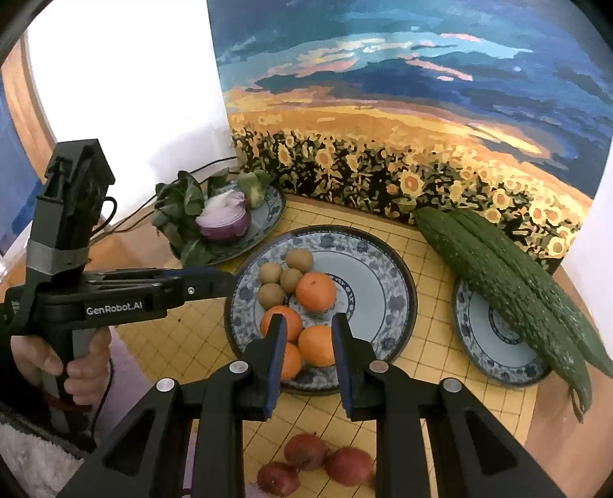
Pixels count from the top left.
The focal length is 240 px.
the point at (252,94) range from camera: 0.275 m.
the point at (421,187) to the point at (461,227) straight line: 0.071 m.
camera-to-point at (487,124) distance: 0.156 m.
depth of the point at (461,227): 0.192 m.
the point at (122,187) depth value: 0.397 m.
the point at (421,187) distance to camera: 0.242 m.
